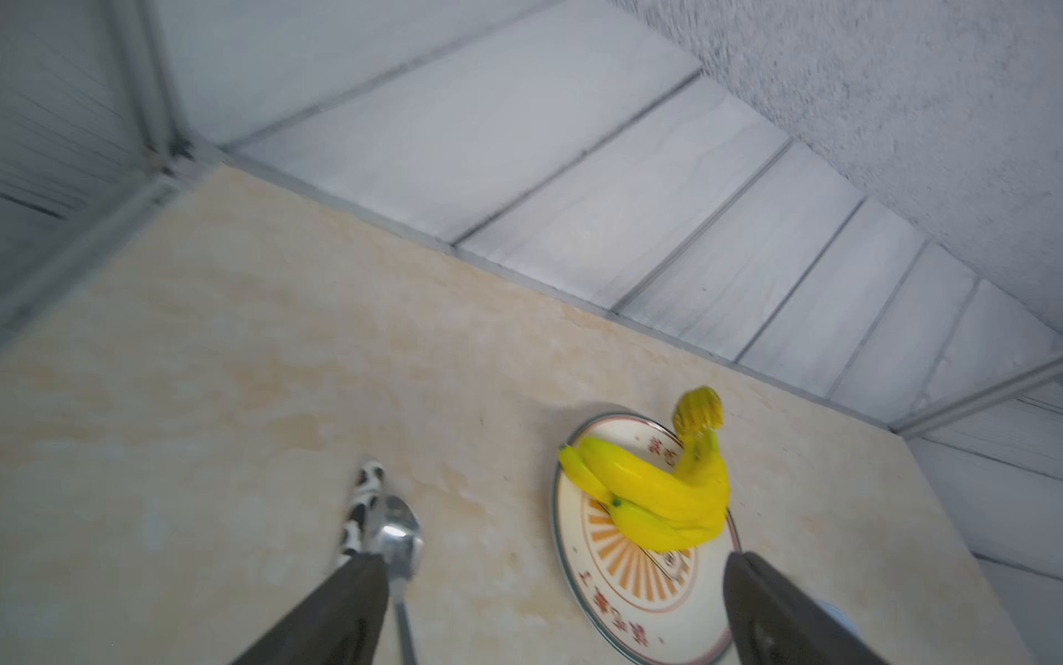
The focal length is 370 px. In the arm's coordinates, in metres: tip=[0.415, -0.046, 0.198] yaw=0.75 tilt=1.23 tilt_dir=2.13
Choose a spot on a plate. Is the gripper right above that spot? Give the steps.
Plate: at (648, 597)
Going straight down, the gripper lands at: (403, 640)
Gap right in the image: about 0.182 m
Gap up in the image: about 0.033 m
Image right, in the arm's axes = (cos(yaw), sin(yaw)) = (cos(0.75), sin(0.75)) = (0.732, 0.682)
Image up, in the arm's axes = (-sin(yaw), cos(yaw)) = (-0.682, 0.732)
Move = gap right * image right + gap up * image up = 0.182 * (0.732, 0.682) + 0.033 * (-0.682, 0.732) = (0.111, 0.148) m
New position = tip + move = (0.415, -0.046) + (0.111, 0.148) = (0.526, 0.102) m
Length of the move = sqrt(0.111^2 + 0.148^2) = 0.185 m
Lined up (within 0.02 m)? 0.185 >= 0.02, so no
